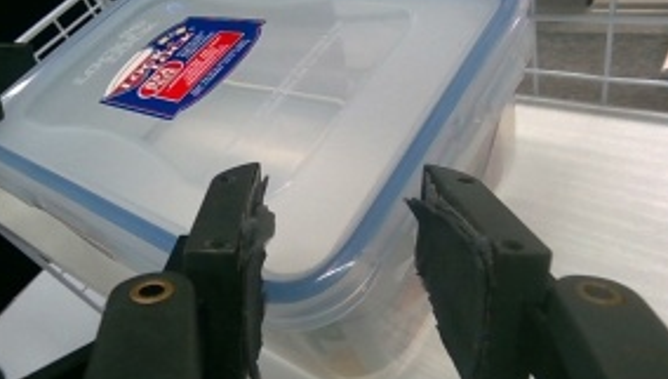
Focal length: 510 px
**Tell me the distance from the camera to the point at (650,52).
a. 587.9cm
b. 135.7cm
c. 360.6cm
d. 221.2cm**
b

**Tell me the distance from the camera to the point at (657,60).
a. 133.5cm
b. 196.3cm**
a

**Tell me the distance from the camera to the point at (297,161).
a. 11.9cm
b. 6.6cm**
a

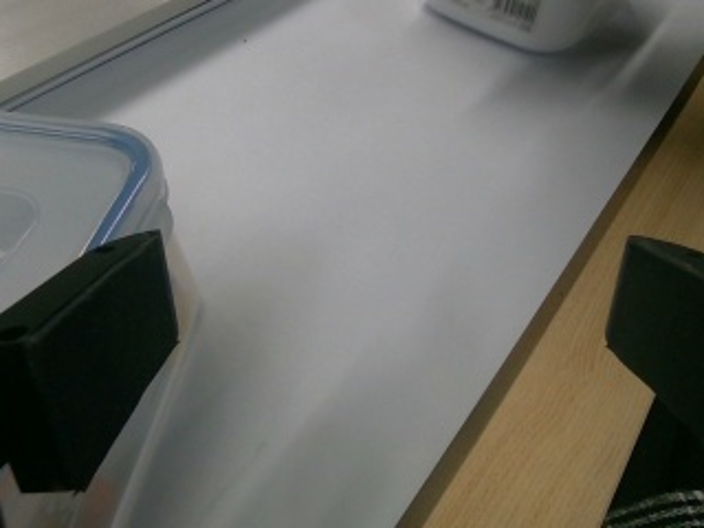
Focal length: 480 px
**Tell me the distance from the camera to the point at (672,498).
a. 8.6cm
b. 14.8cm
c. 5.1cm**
b

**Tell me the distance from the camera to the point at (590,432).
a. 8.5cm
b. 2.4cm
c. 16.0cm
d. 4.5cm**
c

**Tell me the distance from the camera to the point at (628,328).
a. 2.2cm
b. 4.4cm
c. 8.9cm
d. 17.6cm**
c

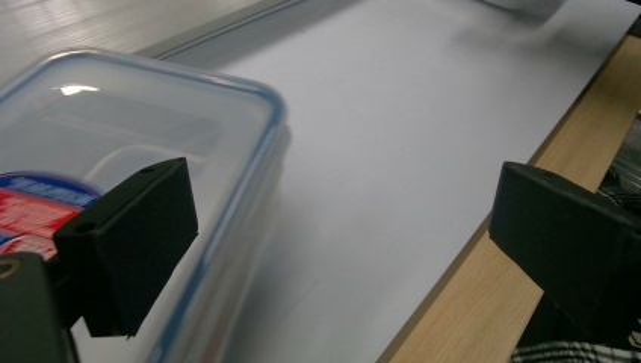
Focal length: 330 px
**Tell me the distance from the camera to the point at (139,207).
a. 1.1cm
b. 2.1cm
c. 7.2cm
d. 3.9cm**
c

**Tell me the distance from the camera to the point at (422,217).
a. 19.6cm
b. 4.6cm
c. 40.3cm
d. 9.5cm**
a

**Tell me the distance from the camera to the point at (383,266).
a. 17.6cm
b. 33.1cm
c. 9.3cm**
a

